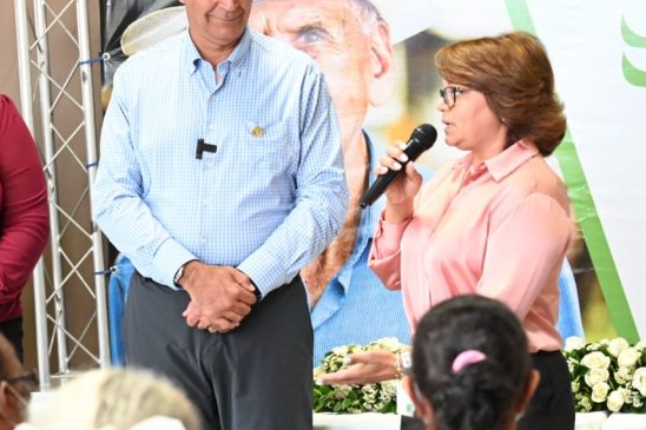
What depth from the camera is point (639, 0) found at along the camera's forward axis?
17.0 feet

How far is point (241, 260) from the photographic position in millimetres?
3328

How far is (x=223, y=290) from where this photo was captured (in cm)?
319

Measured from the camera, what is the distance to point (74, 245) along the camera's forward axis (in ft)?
18.2

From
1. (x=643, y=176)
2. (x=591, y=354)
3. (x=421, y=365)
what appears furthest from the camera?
(x=643, y=176)

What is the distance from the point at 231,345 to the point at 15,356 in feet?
2.64

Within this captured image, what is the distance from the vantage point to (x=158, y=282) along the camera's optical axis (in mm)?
3308

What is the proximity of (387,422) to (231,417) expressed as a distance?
443mm

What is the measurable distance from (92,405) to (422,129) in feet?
5.83

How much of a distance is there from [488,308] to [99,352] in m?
3.53

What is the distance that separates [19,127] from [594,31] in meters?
2.55

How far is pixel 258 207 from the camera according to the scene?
11.0 ft

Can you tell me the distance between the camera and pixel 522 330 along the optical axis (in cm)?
228

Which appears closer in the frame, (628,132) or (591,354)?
(591,354)

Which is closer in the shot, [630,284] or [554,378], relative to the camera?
[554,378]

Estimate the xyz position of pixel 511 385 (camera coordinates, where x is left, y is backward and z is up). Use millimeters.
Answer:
(-296, -2158, -269)

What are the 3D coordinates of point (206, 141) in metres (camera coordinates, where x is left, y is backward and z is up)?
(0.29, -3.36, 0.18)

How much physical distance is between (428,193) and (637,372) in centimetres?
74

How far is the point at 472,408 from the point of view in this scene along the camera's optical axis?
2093 millimetres

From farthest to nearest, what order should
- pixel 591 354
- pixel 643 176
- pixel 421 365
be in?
1. pixel 643 176
2. pixel 591 354
3. pixel 421 365

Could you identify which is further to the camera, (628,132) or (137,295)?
(628,132)

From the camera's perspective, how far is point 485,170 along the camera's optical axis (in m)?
3.13

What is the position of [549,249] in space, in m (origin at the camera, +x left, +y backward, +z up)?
(-0.49, -2.97, -0.07)
